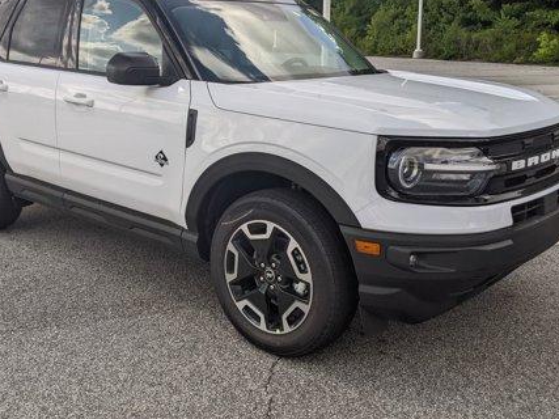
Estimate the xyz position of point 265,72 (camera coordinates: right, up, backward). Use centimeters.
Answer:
(-8, 72, -378)

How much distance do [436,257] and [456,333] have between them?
0.98 metres

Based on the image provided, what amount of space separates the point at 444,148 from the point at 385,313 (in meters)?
0.73

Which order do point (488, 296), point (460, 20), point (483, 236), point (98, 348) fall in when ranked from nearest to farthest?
point (483, 236) → point (98, 348) → point (488, 296) → point (460, 20)

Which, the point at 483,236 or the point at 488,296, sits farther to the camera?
the point at 488,296

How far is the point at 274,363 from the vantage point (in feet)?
11.3

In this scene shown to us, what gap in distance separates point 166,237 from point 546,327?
2044mm

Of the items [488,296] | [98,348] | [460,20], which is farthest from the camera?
[460,20]

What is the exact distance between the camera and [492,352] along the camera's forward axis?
11.7 ft

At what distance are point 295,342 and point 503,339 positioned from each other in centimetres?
112

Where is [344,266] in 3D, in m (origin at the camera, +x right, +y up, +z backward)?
(0.28, -0.25, -3.18)

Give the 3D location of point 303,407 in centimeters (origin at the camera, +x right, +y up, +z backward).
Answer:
(10, -82, -306)

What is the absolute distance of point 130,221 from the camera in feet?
13.2

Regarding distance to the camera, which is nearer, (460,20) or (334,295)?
(334,295)

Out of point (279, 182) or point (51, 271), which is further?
point (51, 271)

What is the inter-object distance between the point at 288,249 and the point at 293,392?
62cm

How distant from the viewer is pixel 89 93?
13.5 ft

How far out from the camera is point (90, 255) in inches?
192

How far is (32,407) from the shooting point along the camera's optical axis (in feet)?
9.81

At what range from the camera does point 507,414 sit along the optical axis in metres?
3.05

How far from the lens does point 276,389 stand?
3199mm

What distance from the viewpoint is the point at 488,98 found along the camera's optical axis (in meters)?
3.59

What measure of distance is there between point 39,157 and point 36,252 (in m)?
0.74
